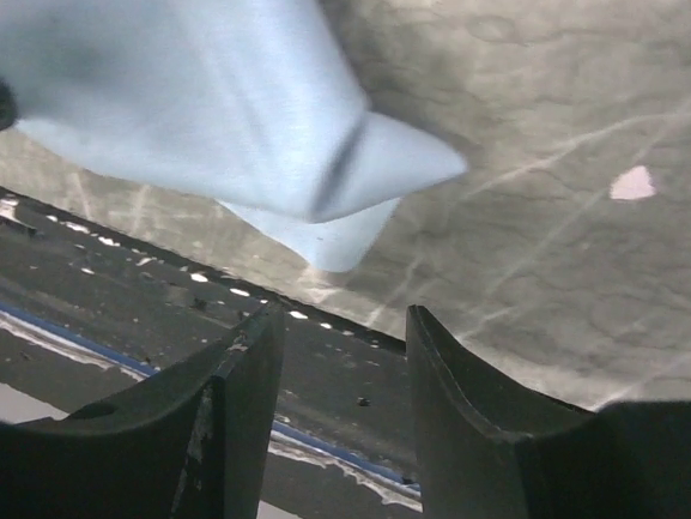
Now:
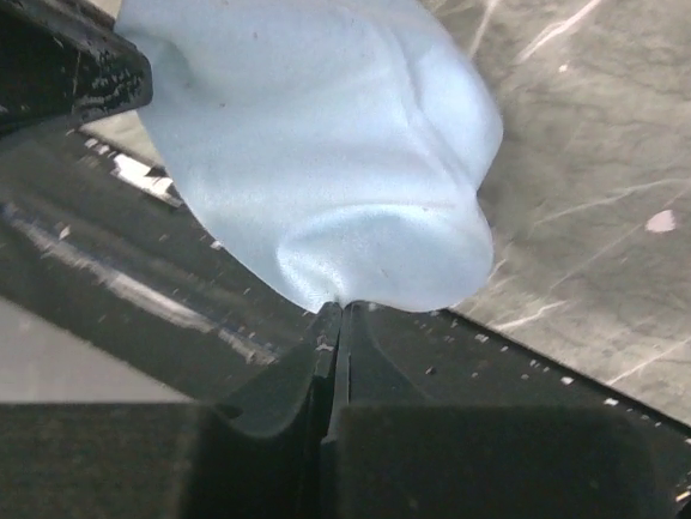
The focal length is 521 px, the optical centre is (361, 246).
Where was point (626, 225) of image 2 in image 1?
[580, 196]
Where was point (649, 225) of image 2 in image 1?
[615, 193]
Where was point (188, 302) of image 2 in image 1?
[83, 337]
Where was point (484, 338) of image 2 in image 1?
hidden
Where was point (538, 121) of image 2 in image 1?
[417, 55]
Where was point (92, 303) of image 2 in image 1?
out of view
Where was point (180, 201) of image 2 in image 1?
[36, 224]
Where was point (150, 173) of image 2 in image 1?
out of view
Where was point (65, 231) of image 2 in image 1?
out of view
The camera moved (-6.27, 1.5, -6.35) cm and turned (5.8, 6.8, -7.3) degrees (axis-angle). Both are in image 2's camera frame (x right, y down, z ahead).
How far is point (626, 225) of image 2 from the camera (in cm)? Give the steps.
Match in image 1: (580, 196)
Lens distortion: small
Without the rotation = (580, 196) rotated by (-5.8, -6.8, 7.3) degrees = (511, 273)
Disparity in x = 511 - 626 = -115 px
Pixels from centre = 511 - 361 = 150 px
Depth = (focal length × move right - pixels from centre × move ahead) / disparity = (521 × (-6.27) - 150 × (-6.35)) / (-115) = (-3266.67 - (-952.5)) / (-115) = -2314.17 / (-115) = 20.1 cm
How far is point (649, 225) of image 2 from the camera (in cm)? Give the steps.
Match in image 1: (615, 193)
Lens distortion: small
Without the rotation = (615, 193) rotated by (-5.8, -6.8, 7.3) degrees = (543, 274)
Disparity in x = 543 - 649 = -106 px
Pixels from centre = 543 - 361 = 182 px
Depth = (focal length × move right - pixels from centre × move ahead) / disparity = (521 × (-6.27) - 182 × (-6.35)) / (-106) = (-3266.67 - (-1155.7)) / (-106) = -2110.97 / (-106) = 19.9 cm
